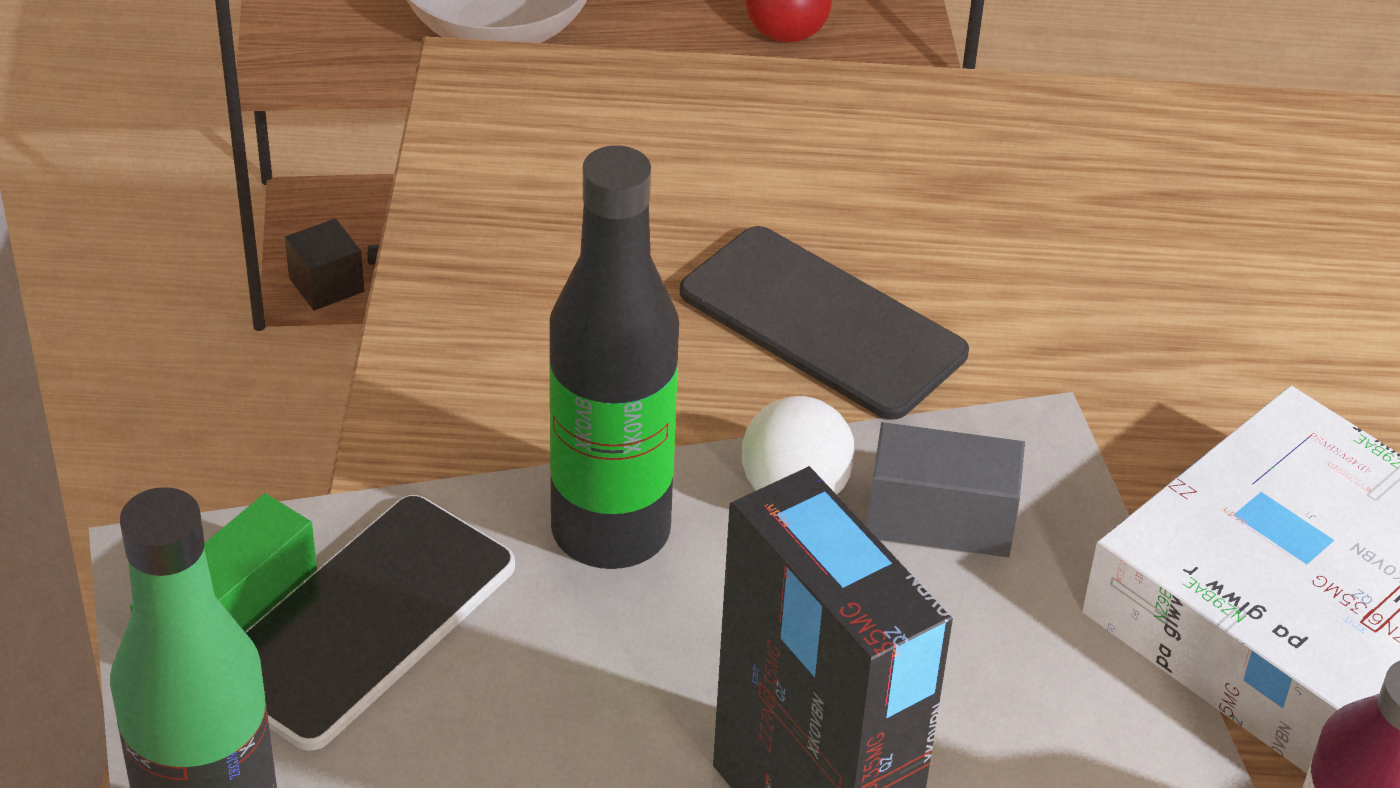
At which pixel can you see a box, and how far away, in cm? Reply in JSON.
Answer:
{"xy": [823, 649], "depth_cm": 105.3}

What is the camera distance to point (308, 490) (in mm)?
2322

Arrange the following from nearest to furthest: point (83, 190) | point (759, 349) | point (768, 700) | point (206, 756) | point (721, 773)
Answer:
point (206, 756)
point (768, 700)
point (721, 773)
point (759, 349)
point (83, 190)

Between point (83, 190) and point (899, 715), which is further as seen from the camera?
point (83, 190)

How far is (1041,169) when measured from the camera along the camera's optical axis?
151.5 cm

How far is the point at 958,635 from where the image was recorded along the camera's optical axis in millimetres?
1263

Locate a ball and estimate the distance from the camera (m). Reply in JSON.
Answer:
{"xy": [798, 443], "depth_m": 1.278}

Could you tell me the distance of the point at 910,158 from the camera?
151.7cm

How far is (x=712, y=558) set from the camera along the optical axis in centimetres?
129.2

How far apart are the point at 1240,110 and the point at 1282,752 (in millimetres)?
483

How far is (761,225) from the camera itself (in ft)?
4.83

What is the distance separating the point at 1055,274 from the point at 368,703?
0.47 meters

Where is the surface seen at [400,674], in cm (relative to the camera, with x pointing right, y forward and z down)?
(-14.1, 122.9, 13.2)

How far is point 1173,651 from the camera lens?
4.060 ft

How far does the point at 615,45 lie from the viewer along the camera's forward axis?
7.750ft

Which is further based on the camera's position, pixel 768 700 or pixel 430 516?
pixel 430 516

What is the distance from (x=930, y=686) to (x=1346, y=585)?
0.874 ft

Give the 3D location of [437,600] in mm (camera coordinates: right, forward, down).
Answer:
(-126, 1256, 99)

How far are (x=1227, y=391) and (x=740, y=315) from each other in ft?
0.86
